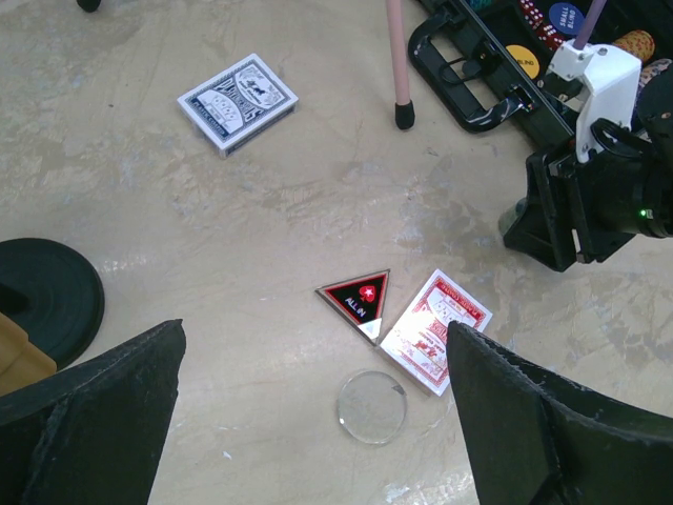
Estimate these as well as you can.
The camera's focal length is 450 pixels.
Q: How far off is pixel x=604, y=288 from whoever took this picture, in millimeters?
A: Approx. 453 millimeters.
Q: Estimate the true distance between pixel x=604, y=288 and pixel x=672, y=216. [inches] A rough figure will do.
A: Approx. 7 inches.
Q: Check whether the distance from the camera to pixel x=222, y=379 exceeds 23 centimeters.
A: Yep.
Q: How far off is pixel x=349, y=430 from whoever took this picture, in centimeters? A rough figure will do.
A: Approx. 36 centimeters.
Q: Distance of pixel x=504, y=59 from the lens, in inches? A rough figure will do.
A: Approx. 18 inches.
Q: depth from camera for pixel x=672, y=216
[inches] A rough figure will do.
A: Approx. 11 inches.
